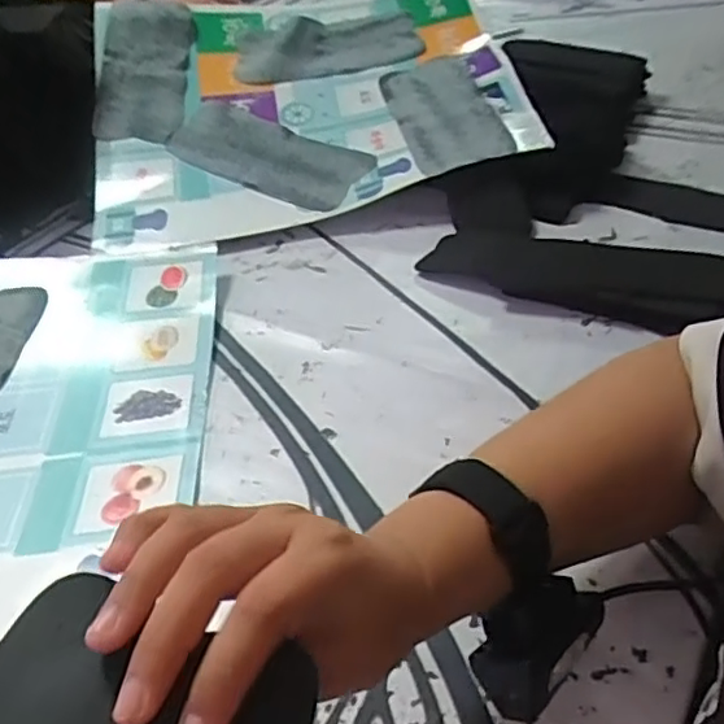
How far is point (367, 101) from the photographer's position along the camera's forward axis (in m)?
0.90

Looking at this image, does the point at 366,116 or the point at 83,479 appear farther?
the point at 366,116

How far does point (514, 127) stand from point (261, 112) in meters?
0.32

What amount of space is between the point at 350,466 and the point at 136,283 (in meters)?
0.32

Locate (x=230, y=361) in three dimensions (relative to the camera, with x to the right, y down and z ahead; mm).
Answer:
(-113, -1, 624)

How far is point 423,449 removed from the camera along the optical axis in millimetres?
521

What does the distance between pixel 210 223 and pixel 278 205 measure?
0.08 meters

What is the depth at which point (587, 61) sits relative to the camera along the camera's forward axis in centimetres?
89.4

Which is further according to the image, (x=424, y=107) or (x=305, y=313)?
(x=424, y=107)

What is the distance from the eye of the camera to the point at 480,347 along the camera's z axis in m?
0.61

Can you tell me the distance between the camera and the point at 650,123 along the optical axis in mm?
873

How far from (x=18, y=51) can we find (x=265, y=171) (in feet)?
0.98

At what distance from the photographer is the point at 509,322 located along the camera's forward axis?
61.3 cm

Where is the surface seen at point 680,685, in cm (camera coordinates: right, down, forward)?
(15.9, 16.2, 36.5)

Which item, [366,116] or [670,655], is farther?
[366,116]

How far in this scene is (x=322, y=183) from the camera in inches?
31.70

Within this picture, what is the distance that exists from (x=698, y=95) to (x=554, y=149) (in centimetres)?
31.8

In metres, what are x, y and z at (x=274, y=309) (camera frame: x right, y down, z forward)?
(-0.081, -0.048, 0.673)

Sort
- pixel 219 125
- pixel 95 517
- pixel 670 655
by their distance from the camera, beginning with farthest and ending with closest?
pixel 219 125 > pixel 95 517 > pixel 670 655

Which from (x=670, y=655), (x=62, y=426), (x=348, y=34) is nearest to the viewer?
(x=670, y=655)

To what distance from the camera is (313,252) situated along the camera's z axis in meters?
0.74

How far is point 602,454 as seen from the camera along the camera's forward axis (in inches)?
13.33

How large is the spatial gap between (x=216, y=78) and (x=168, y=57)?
0.07 metres
